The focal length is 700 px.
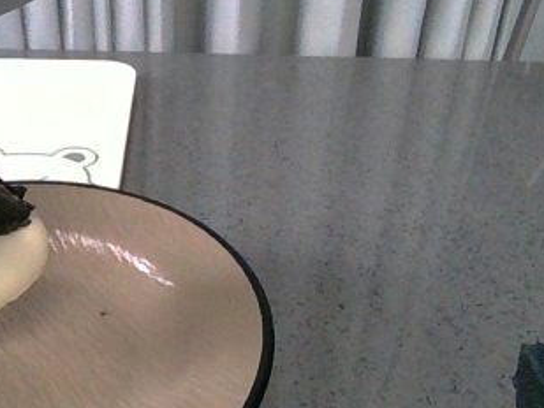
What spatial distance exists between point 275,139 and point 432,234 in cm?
15.4

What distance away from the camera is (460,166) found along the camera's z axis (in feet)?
1.74

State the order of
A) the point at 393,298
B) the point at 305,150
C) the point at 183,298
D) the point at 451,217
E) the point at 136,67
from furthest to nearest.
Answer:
the point at 136,67, the point at 305,150, the point at 451,217, the point at 393,298, the point at 183,298

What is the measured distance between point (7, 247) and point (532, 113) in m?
0.49

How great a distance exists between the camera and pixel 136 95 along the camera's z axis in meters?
0.60

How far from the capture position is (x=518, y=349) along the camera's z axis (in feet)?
1.18

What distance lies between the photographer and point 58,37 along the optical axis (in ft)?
2.24

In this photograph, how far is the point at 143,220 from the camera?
341 mm

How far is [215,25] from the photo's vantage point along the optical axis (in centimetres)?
72.4

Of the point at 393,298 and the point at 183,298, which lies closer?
the point at 183,298

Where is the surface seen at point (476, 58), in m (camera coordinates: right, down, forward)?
(0.207, -0.150, 0.766)

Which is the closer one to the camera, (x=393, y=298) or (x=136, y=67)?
(x=393, y=298)

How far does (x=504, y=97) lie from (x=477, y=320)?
13.20 inches

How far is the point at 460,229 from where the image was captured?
1.488ft

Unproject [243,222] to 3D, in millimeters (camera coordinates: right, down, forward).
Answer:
(-18, 11, 436)

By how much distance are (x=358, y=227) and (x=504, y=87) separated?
0.30m

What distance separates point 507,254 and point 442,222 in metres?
0.04

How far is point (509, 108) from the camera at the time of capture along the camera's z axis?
63.7 centimetres

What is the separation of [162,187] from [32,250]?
184 mm

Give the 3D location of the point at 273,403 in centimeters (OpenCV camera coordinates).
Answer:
(0.0, 8.7, 30.8)

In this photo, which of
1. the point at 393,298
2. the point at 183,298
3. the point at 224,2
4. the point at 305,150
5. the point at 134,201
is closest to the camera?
the point at 183,298

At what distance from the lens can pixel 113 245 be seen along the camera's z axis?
33.6 cm

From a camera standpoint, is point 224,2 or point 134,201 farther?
point 224,2
